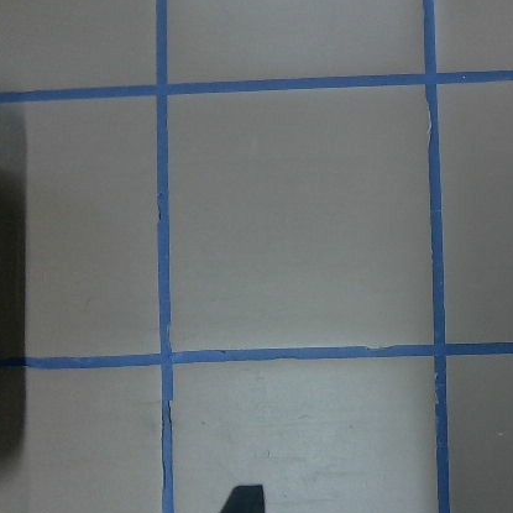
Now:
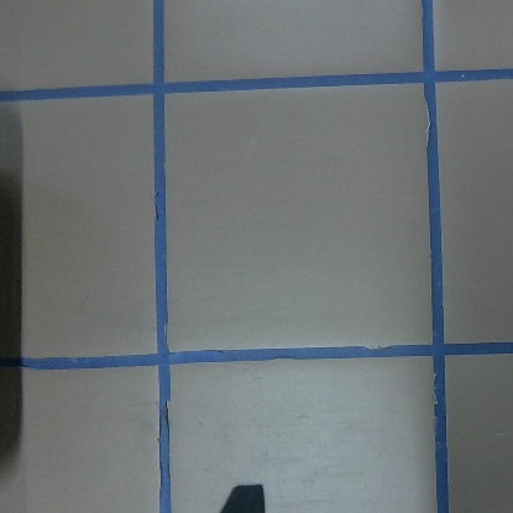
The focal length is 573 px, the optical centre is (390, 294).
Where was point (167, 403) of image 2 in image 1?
[170, 403]
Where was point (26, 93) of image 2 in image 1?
[29, 94]
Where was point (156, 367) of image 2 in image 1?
[159, 367]
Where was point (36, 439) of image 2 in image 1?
[39, 438]
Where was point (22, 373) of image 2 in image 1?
[26, 373]
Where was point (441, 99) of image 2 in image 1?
[443, 101]
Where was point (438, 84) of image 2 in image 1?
[439, 86]
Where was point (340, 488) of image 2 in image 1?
[342, 488]
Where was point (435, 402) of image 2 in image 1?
[436, 402]
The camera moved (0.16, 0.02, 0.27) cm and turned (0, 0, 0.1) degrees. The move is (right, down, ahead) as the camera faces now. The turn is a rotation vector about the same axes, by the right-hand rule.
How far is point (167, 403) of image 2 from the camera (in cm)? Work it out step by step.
Same point in image 1: (170, 403)
Lens distortion: small
Without the rotation = (170, 403) rotated by (0, 0, -0.1) degrees = (170, 403)
Disparity in x = 170 - 167 = 3 px, too small to triangulate
Depth: about 50.2 cm
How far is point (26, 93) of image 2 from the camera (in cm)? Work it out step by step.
Same point in image 1: (29, 94)
Lens distortion: small
Without the rotation = (29, 94) rotated by (0, 0, -0.1) degrees = (29, 95)
Disparity in x = 29 - 26 = 3 px, too small to triangulate
Depth: about 51.3 cm
